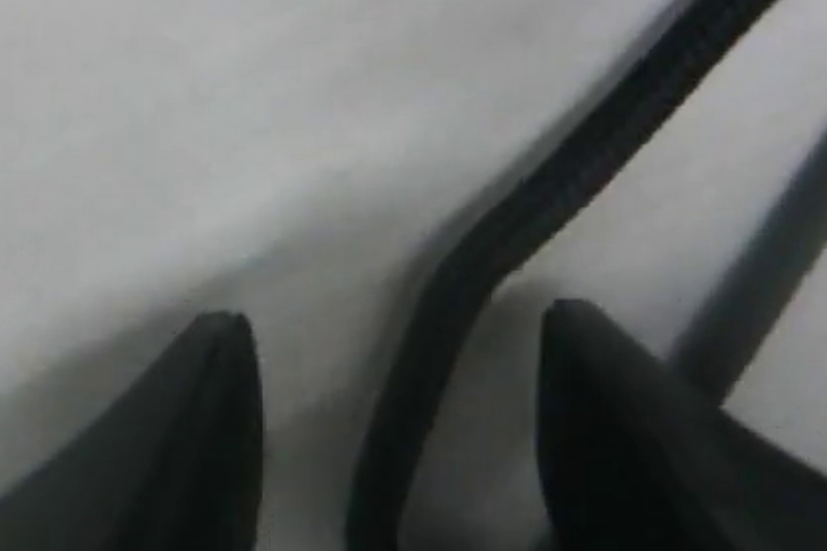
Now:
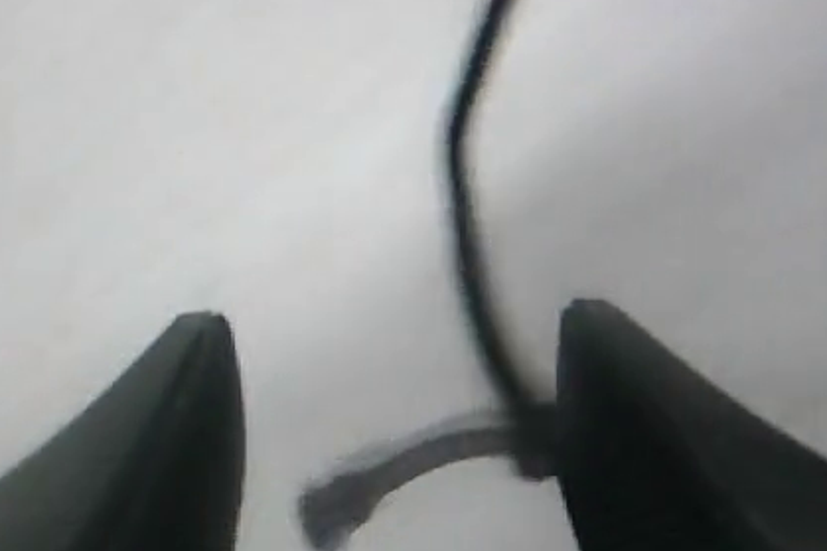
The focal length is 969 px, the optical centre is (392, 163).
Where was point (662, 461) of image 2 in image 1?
on the gripper
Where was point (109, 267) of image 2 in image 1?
out of view
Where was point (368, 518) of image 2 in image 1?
out of view
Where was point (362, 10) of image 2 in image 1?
out of view
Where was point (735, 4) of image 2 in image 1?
out of view
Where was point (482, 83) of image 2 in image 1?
out of view
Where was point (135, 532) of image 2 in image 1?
on the gripper
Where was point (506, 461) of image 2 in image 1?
out of view
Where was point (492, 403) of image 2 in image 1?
out of view
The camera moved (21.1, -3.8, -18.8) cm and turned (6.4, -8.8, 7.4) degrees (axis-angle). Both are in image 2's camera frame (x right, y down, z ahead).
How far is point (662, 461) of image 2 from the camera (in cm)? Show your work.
In image 1: it moves with the camera, so can't triangulate
Depth ≈ 8.1 cm
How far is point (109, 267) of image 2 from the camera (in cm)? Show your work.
In image 1: out of view, so can't triangulate
Depth ≈ 29.8 cm
